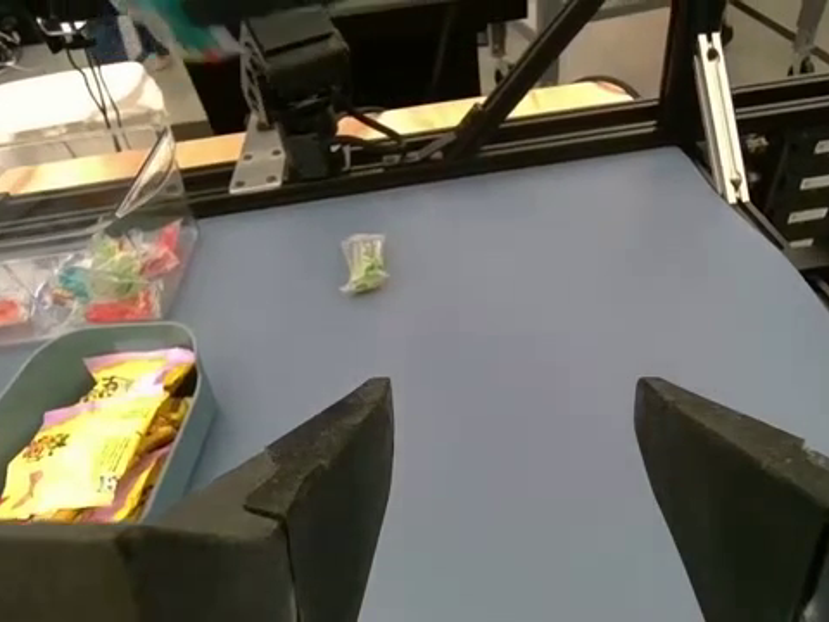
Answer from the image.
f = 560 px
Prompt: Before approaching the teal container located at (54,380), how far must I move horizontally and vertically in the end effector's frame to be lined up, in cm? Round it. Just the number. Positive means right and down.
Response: [-26, 10]

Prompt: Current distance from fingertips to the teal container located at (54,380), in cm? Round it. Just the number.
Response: 35

